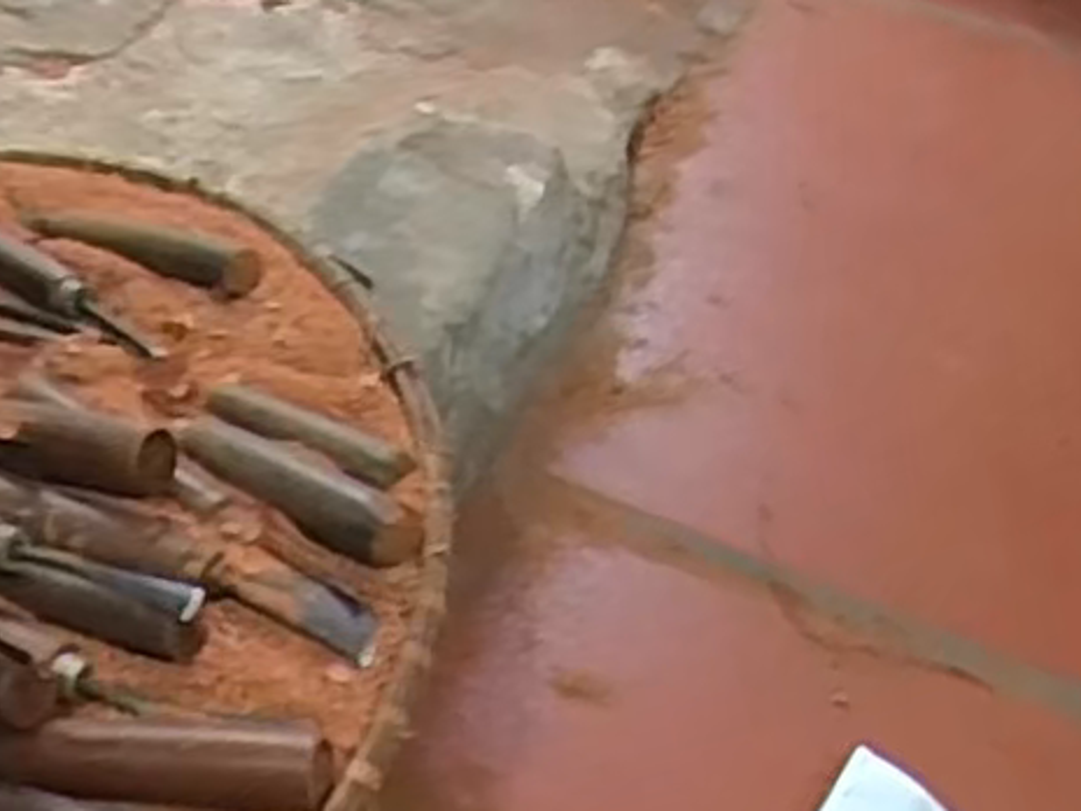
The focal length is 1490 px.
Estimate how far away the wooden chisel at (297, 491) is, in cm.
55.5
